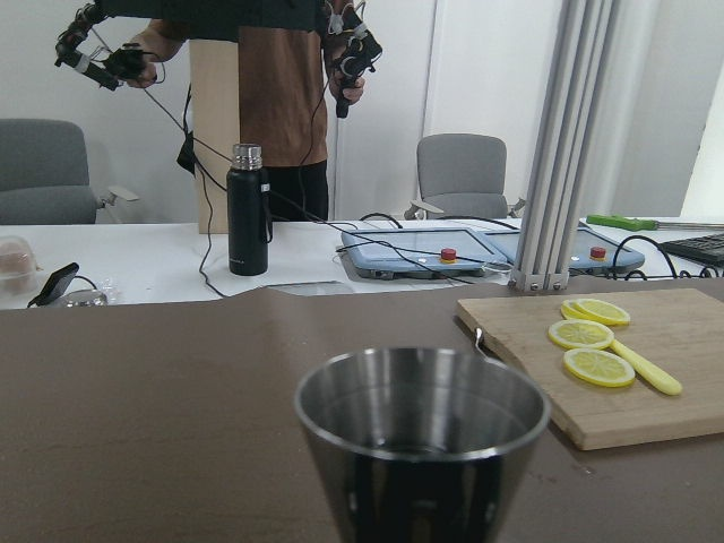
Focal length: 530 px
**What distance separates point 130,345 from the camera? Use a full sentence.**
Along the camera's viewing axis, point 130,345 is 19.5 inches out.

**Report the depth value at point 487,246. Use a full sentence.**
In camera coordinates, point 487,246 has a depth of 42.5 inches.

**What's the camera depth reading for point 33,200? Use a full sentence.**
Point 33,200 appears at a camera distance of 76.1 inches.

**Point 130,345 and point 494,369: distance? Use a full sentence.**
The distance of point 130,345 from point 494,369 is about 15.1 inches.

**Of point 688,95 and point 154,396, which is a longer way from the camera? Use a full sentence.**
Given point 688,95 and point 154,396, the farther one from the lens is point 688,95.

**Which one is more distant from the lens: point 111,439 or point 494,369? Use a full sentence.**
Between point 111,439 and point 494,369, the greater distance from the camera belongs to point 111,439.

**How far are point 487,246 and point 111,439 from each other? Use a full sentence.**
Measured in 3D, the distance from point 487,246 to point 111,439 is 33.4 inches.

